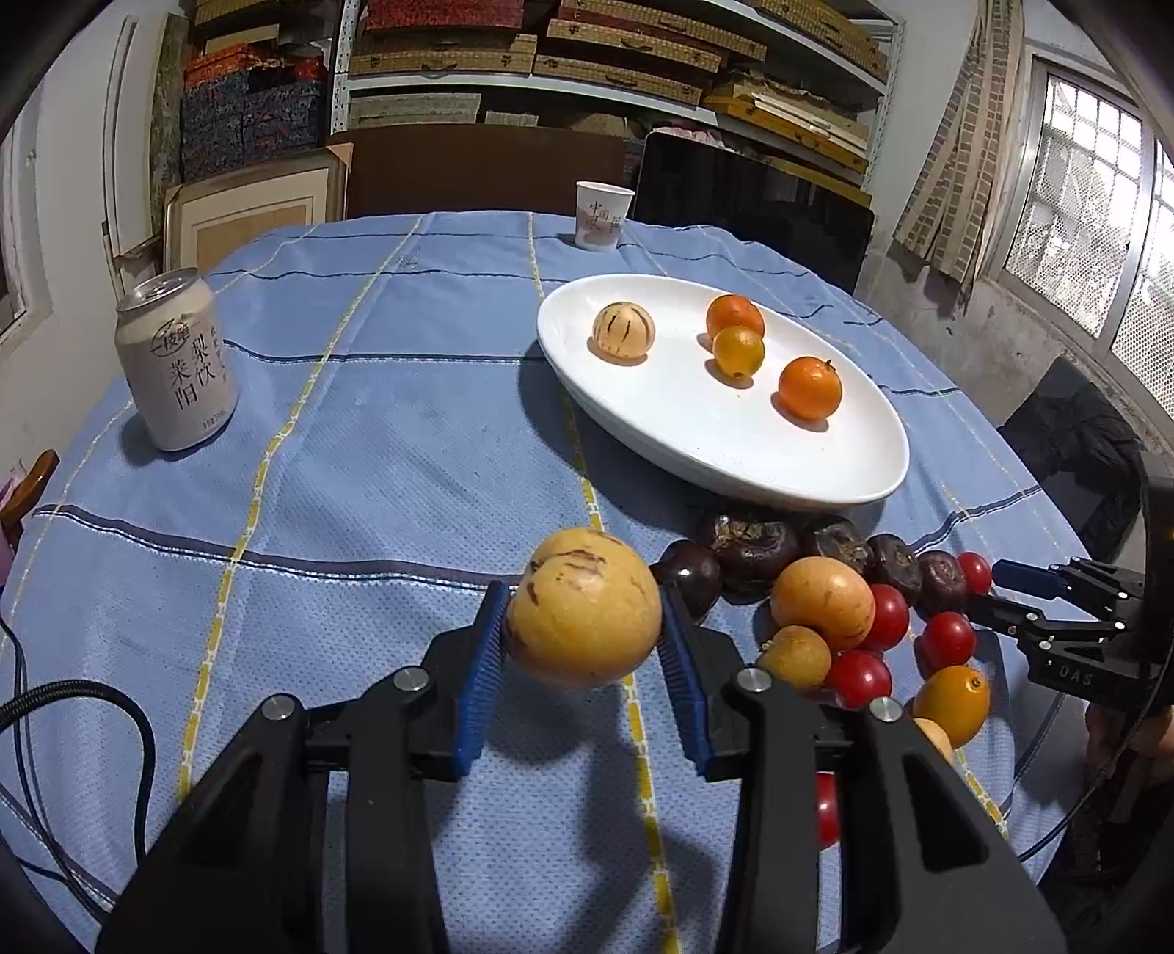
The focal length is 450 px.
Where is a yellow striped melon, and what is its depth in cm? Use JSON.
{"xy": [583, 608], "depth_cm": 9.8}
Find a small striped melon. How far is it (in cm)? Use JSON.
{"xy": [623, 332], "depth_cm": 26.9}
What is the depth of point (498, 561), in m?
0.174
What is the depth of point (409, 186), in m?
1.032
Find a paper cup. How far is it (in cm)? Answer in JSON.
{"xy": [602, 214], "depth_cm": 47.3}
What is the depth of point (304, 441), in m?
0.201
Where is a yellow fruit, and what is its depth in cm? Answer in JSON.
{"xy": [737, 351], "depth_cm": 28.2}
